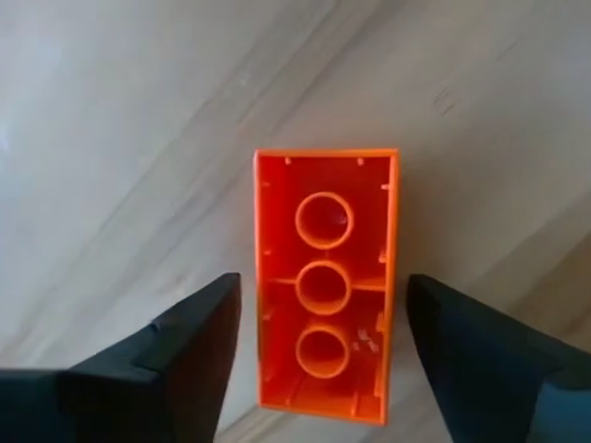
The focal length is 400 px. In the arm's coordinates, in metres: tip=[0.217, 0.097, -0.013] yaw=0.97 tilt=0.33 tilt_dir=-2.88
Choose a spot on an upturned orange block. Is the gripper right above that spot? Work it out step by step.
Upturned orange block: pixel (325, 279)
Going straight down, the gripper lands at: (332, 294)
Error right in the image ~ 0.000 m
Error up in the image ~ 0.009 m
Image right, in the arm's axes = (cos(yaw), sin(yaw)) = (cos(0.97), sin(0.97)) = (0.565, 0.825)
Image up, in the arm's axes = (-sin(yaw), cos(yaw)) = (-0.825, 0.565)
Move = error right * image right + error up * image up = 0.000 * (0.565, 0.825) + 0.009 * (-0.825, 0.565) = (-0.007, 0.005) m
New position = tip + move = (0.217, 0.097) + (-0.007, 0.005) = (0.210, 0.102) m
Length of the move = sqrt((-0.007)**2 + 0.005**2) = 0.009 m
Lined up (within 0.02 m)? 0.009 < 0.02, so yes
